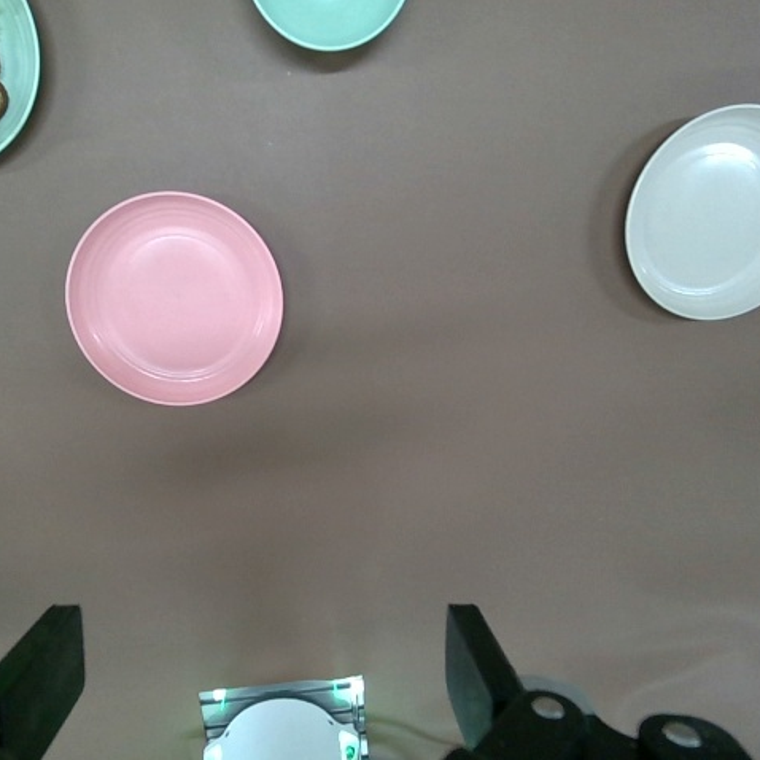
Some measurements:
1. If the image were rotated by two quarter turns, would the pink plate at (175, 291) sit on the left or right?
right
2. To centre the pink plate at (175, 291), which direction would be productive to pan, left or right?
left
